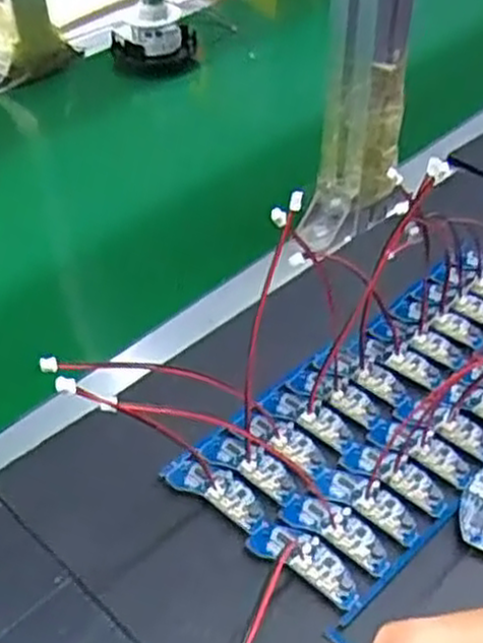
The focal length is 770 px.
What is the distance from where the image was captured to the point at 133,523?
1.405 ft

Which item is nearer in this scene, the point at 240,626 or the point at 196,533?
the point at 240,626

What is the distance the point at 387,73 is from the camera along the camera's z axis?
0.559m

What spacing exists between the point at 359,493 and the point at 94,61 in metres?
0.653

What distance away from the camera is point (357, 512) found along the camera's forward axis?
0.422 meters

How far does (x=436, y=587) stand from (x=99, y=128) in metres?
0.705

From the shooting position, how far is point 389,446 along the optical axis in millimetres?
459

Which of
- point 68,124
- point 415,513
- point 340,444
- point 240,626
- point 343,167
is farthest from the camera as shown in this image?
point 68,124

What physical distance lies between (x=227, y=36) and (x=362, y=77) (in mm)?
406

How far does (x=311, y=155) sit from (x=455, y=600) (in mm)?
659

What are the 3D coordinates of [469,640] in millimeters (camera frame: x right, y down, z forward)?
(75, 105, 244)

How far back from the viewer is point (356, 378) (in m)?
0.506

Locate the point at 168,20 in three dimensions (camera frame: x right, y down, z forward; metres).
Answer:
(-0.079, -0.322, 0.875)

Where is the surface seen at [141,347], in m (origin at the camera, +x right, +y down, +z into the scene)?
(-0.072, 0.020, 0.561)

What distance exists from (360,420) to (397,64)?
0.256 meters

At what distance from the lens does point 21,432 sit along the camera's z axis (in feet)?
1.597

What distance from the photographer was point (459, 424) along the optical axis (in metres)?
0.464

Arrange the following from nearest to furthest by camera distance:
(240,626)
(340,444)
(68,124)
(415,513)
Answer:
(240,626) → (415,513) → (340,444) → (68,124)

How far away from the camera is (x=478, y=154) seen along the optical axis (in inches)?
28.20

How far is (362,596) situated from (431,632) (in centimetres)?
14.2

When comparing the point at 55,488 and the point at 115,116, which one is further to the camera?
the point at 115,116

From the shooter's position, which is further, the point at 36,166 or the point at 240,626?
the point at 36,166

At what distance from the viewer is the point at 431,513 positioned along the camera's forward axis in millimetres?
421
